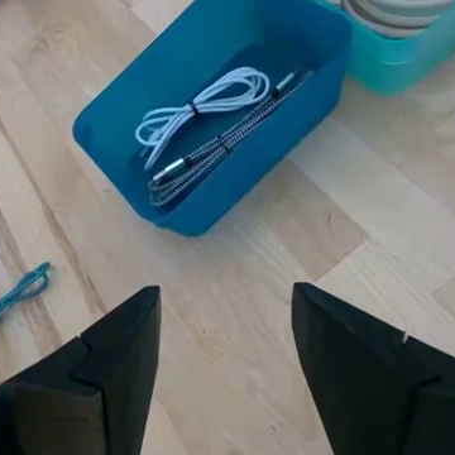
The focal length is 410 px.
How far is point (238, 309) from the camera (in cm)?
29.7
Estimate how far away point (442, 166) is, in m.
0.277
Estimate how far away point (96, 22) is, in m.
0.459
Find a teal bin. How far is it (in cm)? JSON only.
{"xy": [392, 62], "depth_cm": 27.5}
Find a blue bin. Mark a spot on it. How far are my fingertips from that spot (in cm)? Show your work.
Where the fingertips would meet: pixel (222, 299), depth ≈ 10.9 cm
Blue bin: pixel (279, 37), depth ≈ 34.4 cm
Ahead = object depth - fingertip depth = 34.4 - 10.9 = 23.5 cm
Right of the fingertips ≈ 7.1 cm
Down from the fingertips ≈ -18.0 cm
Distance = √(ahead² + right² + down²) = √(23.5² + 7.1² + (-18.0)²) = 30.4 cm
